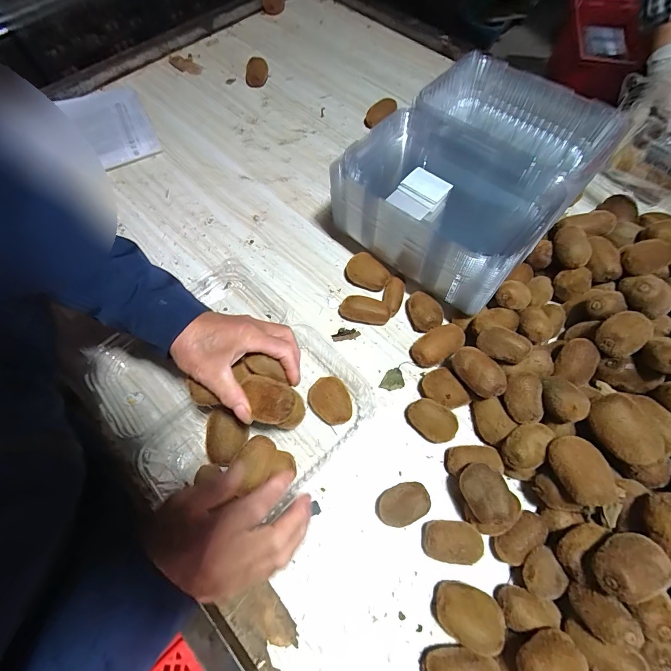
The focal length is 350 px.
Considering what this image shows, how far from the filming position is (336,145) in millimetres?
770

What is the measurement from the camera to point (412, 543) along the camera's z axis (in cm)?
41.3

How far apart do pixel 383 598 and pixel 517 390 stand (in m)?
0.29

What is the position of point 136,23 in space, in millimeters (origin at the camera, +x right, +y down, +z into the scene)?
(-614, -965, 1071)

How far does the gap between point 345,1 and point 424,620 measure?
7.445 ft

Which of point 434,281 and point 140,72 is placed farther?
point 140,72

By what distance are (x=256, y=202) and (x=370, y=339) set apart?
1.213 ft

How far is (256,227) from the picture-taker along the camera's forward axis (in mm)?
643

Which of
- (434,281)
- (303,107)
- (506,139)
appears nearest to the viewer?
(434,281)

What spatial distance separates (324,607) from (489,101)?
892 millimetres

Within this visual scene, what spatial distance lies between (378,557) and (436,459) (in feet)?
0.45

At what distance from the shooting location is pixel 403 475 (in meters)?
0.45

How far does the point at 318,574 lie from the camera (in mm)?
405

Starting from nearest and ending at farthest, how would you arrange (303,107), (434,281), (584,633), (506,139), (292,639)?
(584,633) → (292,639) → (434,281) → (506,139) → (303,107)

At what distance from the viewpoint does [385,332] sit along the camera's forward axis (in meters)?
0.54

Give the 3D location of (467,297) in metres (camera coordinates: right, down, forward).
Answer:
(0.178, -0.052, 0.468)

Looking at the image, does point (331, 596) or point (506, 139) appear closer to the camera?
point (331, 596)

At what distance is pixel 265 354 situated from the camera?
36.7cm

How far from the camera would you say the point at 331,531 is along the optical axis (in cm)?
42.2

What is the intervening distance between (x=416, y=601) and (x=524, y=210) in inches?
20.99

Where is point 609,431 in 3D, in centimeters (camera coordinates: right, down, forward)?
(30.0, 10.5, 37.9)

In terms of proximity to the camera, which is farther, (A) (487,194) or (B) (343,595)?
(A) (487,194)

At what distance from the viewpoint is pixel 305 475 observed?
44.6 centimetres
